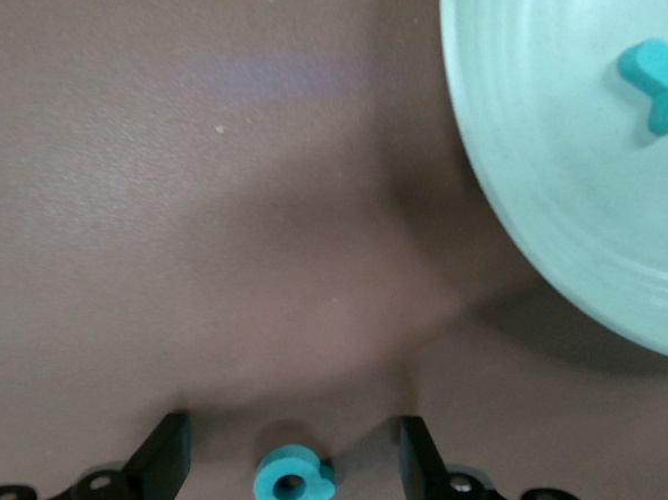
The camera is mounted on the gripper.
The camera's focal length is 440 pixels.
> What vertical jog, in the gripper's own frame, puts the fingertips in line with the pale green plate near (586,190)? No need to be exact.
9 cm up.
> Please report the distance between the lens and the pale green plate. No need to be exact.
13 cm.
> Where does the pale green plate sit laterally compared with the fingertips? No need to be exact.
9 cm right.
